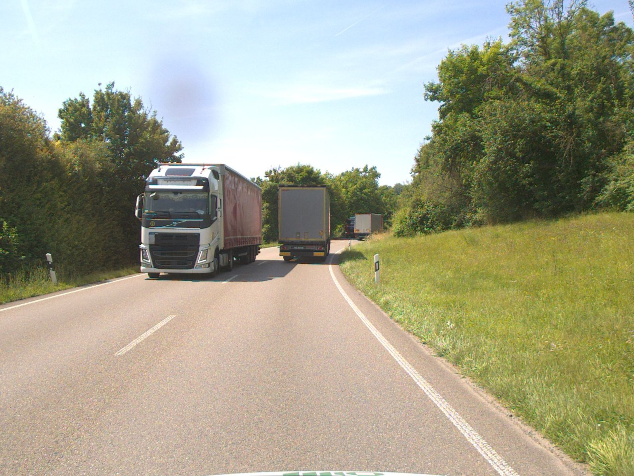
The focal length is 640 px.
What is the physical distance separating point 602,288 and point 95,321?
30.0 feet

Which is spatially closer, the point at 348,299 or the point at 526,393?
the point at 526,393

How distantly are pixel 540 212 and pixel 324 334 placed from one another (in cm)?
3701

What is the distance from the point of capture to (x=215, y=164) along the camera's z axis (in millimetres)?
25233

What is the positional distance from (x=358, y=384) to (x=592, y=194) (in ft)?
106

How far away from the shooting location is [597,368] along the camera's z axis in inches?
274

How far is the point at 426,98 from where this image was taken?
47139 millimetres

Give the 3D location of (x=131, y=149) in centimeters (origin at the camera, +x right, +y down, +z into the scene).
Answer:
(-939, -424, 3209)

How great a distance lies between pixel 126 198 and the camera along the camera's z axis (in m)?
31.8

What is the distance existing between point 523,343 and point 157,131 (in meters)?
28.4

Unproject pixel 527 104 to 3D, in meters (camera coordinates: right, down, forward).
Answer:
(11.42, -6.87, 35.03)

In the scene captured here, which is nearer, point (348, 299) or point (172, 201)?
point (348, 299)

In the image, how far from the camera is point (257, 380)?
6.86 m

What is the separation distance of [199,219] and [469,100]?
27.5 meters

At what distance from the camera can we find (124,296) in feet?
52.1

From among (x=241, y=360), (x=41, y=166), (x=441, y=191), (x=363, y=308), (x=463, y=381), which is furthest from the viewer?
(x=441, y=191)

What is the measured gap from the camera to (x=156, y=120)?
33836 millimetres

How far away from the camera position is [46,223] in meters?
21.6

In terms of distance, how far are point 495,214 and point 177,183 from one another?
3013 centimetres

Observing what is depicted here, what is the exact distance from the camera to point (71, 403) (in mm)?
5871

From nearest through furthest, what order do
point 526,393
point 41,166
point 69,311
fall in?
point 526,393
point 69,311
point 41,166

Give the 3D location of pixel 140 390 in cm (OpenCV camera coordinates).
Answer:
(-175, 144, 629)

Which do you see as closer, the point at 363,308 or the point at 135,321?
the point at 135,321
